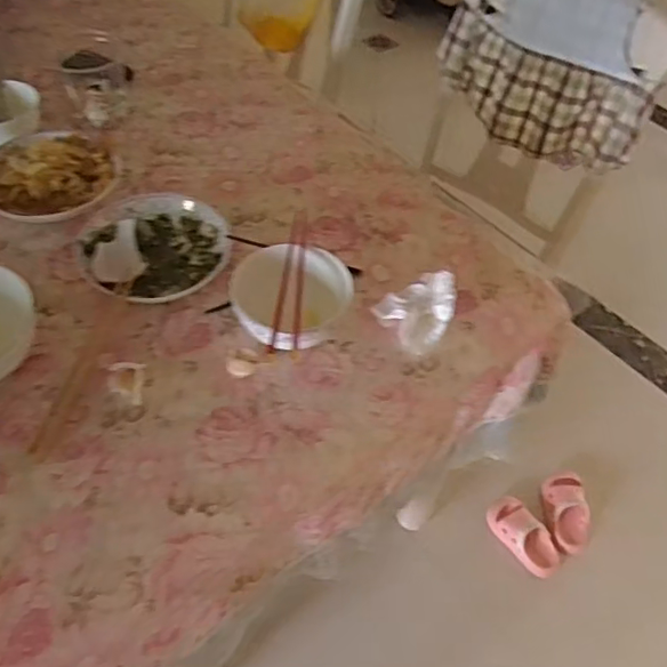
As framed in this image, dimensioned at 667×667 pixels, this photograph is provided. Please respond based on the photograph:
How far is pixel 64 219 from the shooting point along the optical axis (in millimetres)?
847

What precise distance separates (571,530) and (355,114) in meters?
1.848

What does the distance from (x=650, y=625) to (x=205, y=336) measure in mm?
1172

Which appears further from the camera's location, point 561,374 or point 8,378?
point 561,374

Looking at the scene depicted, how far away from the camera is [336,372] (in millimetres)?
751

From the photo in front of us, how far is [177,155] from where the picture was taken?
101.6 centimetres

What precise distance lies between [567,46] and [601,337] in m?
0.947

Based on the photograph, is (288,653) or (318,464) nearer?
(318,464)

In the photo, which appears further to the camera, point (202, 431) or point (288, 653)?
point (288, 653)

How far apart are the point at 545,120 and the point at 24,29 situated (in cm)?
101.6

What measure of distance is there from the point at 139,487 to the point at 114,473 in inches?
1.29

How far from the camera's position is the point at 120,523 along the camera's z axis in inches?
24.78

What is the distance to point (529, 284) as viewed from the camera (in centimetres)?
86.6

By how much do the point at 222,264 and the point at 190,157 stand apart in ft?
0.919

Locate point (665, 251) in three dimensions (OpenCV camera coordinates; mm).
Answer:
(1267, -312, 2469)

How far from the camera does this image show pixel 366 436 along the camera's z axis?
2.337ft

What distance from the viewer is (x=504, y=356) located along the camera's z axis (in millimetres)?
827

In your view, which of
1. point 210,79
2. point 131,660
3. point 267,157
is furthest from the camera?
point 210,79

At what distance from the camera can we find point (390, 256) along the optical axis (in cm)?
89.0

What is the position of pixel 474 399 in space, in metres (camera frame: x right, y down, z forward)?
(0.188, 0.088, 0.863)

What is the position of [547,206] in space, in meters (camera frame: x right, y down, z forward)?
(0.442, -0.263, 1.336)

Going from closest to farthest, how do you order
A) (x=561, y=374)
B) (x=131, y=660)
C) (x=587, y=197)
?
(x=131, y=660)
(x=587, y=197)
(x=561, y=374)

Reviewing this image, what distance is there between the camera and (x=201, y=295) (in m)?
0.822
